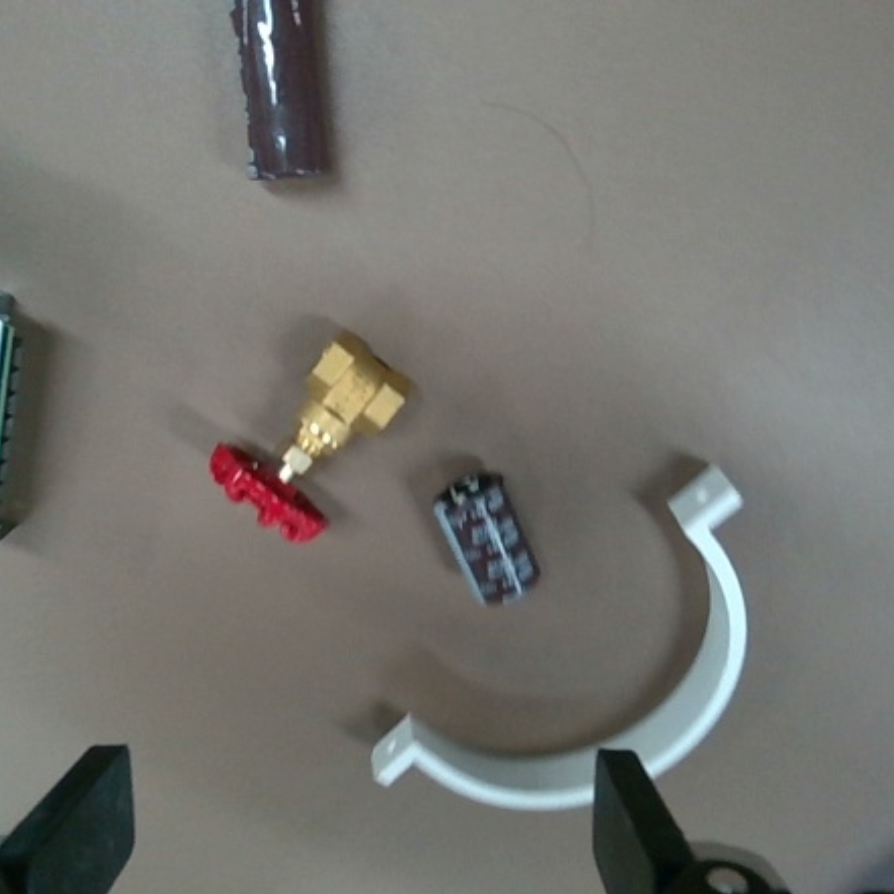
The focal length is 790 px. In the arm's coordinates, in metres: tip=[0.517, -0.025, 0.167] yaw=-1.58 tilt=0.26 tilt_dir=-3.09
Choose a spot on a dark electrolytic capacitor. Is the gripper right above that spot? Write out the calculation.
Dark electrolytic capacitor: at (475, 511)
Going straight down, the gripper lands at: (379, 501)
Offset right in the image ≈ 0.038 m
Offset up in the image ≈ 0.004 m
Image right, in the arm's axes = (cos(yaw), sin(yaw)) = (cos(-1.58), sin(-1.58)) = (-0.009, -1.000)
Image up, in the arm's axes = (-sin(yaw), cos(yaw)) = (1.000, -0.009)
Move = offset right × image right + offset up × image up = 0.038 × (-0.009, -1.000) + 0.004 × (1.000, -0.009) = (0.004, -0.038) m
Goal = tip + move = (0.517, -0.025) + (0.004, -0.038) = (0.521, -0.063) m
Length of the move = √(0.004² + (-0.038)²) = 0.038 m
Lined up (within 0.02 m)? 0.038 ≥ 0.02, so no
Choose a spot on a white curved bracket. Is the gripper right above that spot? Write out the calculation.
White curved bracket: at (556, 781)
Going straight down, the gripper lands at: (379, 501)
Offset right in the image ≈ 0.077 m
Offset up in the image ≈ -0.135 m
Image right, in the arm's axes = (cos(yaw), sin(yaw)) = (cos(-1.58), sin(-1.58)) = (-0.009, -1.000)
Image up, in the arm's axes = (-sin(yaw), cos(yaw)) = (1.000, -0.009)
Move = offset right × image right + offset up × image up = 0.077 × (-0.009, -1.000) + (-0.135) × (1.000, -0.009) = (-0.136, -0.076) m
Goal = tip + move = (0.517, -0.025) + (-0.136, -0.076) = (0.381, -0.101) m
Length of the move = √((-0.136)² + (-0.076)²) = 0.156 m
Lined up (within 0.02 m)? 0.156 ≥ 0.02, so no
